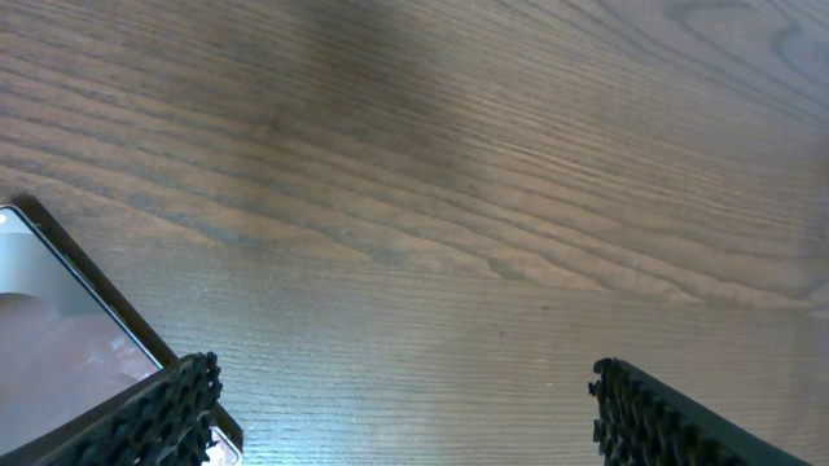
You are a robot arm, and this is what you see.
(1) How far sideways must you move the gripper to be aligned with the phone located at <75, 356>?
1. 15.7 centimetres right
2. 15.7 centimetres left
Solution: 2
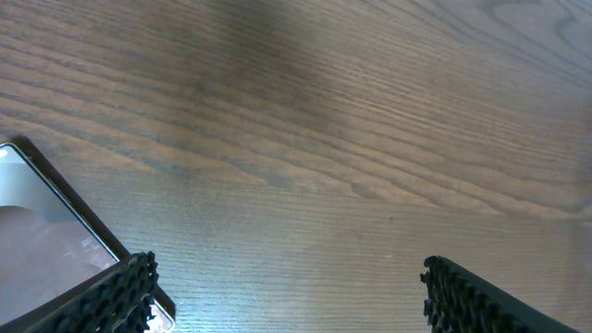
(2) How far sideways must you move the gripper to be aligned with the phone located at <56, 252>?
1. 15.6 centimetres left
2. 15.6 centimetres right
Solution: 1
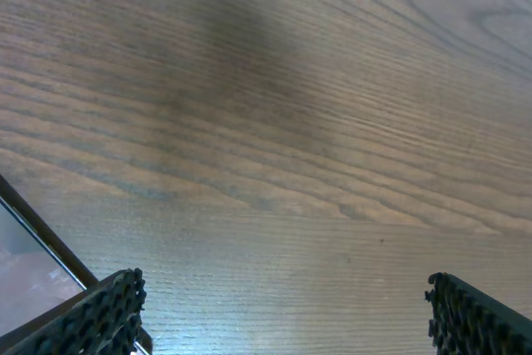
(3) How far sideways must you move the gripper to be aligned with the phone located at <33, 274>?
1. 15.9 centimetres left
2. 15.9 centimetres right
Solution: 1
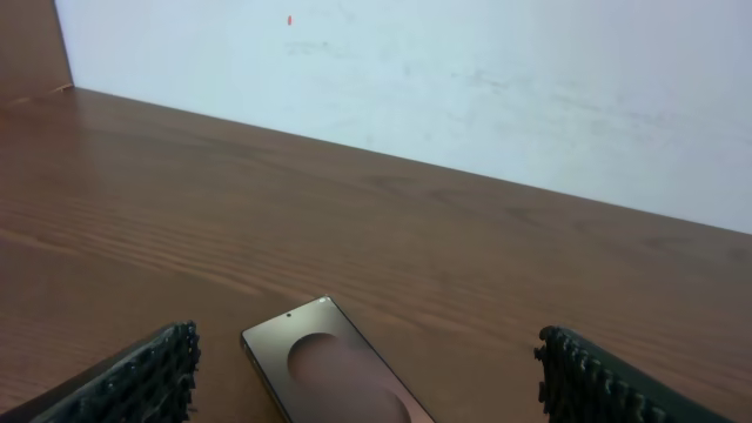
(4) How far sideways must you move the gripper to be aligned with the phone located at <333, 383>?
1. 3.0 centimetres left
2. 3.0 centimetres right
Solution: 1
